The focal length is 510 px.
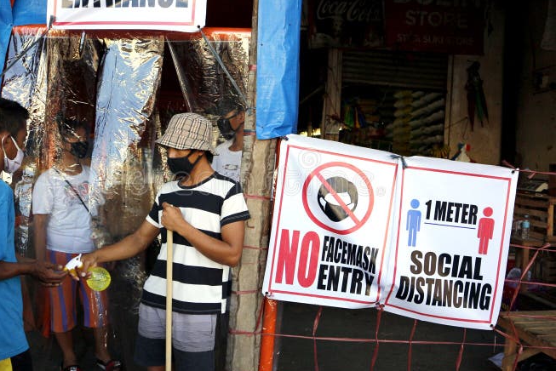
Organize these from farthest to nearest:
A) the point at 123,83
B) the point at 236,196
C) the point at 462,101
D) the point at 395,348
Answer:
1. the point at 462,101
2. the point at 395,348
3. the point at 123,83
4. the point at 236,196

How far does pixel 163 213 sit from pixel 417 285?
160 cm

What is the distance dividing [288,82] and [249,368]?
177cm

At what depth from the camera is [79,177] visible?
3.76 metres

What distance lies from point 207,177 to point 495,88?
6.23m

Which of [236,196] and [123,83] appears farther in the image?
[123,83]

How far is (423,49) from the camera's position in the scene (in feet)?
24.0

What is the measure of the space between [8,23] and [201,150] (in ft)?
6.42

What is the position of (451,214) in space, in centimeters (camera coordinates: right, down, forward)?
(106, 17, 313)

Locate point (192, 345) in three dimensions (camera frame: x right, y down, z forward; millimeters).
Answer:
(-457, 855, 2717)

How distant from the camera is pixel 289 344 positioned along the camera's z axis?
4994mm

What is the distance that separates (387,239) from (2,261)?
212 centimetres

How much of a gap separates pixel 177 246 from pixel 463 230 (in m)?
1.72

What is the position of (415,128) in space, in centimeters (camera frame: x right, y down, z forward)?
(211, -87, 782)

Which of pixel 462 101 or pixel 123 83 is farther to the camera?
pixel 462 101

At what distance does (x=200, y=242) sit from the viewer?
2582mm

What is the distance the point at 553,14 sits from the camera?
20.9 ft

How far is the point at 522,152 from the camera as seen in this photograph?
788 centimetres

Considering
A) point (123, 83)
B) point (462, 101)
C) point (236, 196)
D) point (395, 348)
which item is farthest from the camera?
point (462, 101)

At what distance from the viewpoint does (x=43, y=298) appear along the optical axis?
385 centimetres

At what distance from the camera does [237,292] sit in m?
3.10

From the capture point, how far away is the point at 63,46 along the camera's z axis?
144 inches
